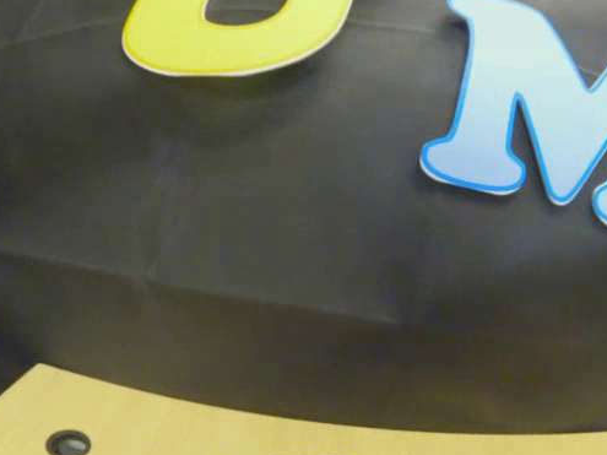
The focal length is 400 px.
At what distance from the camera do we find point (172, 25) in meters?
0.458

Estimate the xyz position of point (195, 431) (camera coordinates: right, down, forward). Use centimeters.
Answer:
(-13.9, 27.4, 40.6)

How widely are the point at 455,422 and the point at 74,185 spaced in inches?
25.62

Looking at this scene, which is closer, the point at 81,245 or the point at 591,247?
the point at 591,247

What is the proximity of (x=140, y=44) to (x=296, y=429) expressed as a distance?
62.9cm

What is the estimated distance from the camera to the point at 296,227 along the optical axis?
17.58 inches

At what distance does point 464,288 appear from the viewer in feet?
1.406

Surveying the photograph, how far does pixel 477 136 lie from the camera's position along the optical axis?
0.417 m

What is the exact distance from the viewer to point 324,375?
0.456 metres

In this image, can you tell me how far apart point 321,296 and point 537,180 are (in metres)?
0.306

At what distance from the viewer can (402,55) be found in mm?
433

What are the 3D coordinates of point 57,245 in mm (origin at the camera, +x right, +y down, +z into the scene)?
(-349, 11, 478)

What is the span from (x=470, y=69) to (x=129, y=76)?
0.426 m

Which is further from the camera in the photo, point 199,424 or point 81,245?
point 81,245

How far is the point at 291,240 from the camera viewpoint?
44.7 cm

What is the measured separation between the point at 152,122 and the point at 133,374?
387mm

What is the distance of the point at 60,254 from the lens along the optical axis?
1.570 ft

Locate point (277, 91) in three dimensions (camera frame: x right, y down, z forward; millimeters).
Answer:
(-33, -187, 446)

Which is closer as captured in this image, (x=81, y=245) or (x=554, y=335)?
(x=554, y=335)

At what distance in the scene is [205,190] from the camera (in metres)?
0.456

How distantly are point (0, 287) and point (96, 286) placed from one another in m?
0.220
